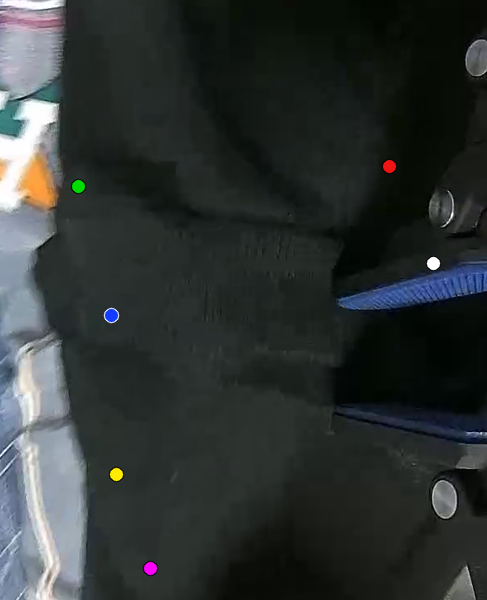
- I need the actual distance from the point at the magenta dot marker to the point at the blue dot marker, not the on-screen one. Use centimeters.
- 9.8 centimeters
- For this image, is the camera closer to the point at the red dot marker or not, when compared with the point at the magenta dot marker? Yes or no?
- yes
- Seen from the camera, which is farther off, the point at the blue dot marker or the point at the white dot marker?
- the point at the blue dot marker
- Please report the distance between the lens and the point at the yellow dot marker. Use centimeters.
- 16.3 centimeters
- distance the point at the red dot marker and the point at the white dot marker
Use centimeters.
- 3.8 centimeters
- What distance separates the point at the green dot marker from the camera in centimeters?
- 13.1 centimeters
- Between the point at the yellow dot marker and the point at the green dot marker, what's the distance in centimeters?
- 9.7 centimeters
